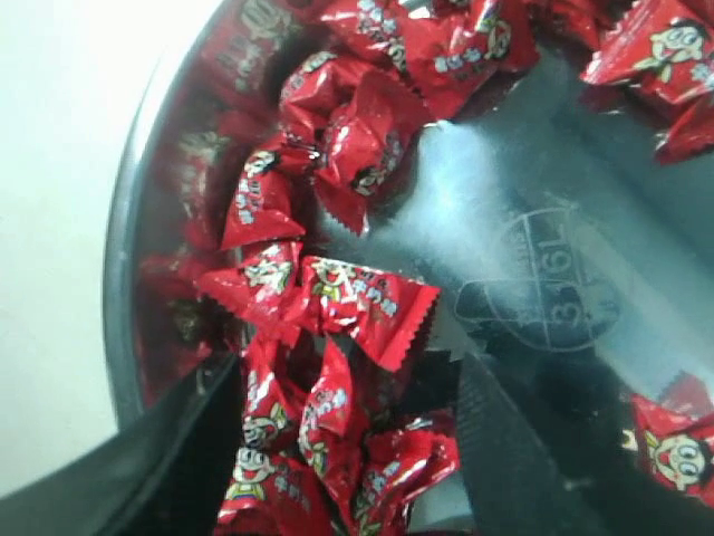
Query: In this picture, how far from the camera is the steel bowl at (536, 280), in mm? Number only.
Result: 149
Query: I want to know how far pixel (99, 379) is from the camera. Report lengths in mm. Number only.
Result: 196
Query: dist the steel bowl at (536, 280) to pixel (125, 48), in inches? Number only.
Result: 6.6
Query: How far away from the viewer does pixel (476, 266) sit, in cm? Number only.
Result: 15.4
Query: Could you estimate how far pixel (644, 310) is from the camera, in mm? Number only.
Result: 140
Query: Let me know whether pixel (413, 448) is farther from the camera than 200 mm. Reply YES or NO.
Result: NO.
